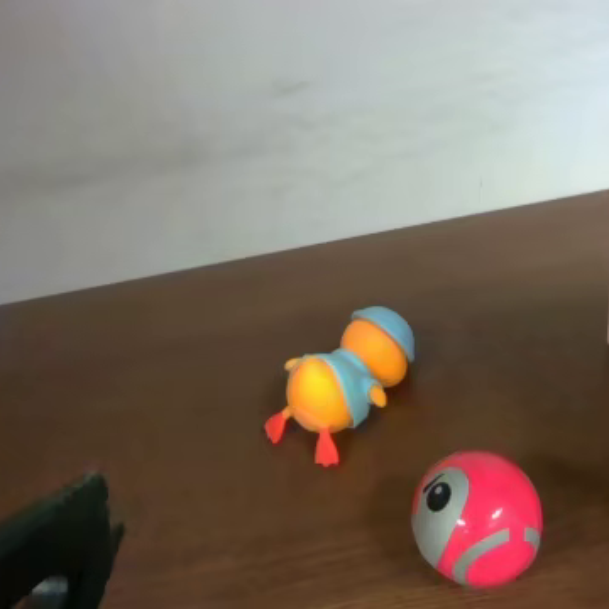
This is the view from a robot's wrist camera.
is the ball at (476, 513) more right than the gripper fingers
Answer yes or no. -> Yes.
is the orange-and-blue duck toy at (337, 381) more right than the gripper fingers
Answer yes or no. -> No.
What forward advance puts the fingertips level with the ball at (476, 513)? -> Around 0.094 m.
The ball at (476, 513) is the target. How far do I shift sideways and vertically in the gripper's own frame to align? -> Right by 0.039 m, down by 0.103 m.
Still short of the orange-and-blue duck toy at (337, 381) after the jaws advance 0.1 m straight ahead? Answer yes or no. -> Yes.
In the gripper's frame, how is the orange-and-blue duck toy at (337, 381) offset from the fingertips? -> Left by 0.028 m, down by 0.117 m, forward by 0.210 m.
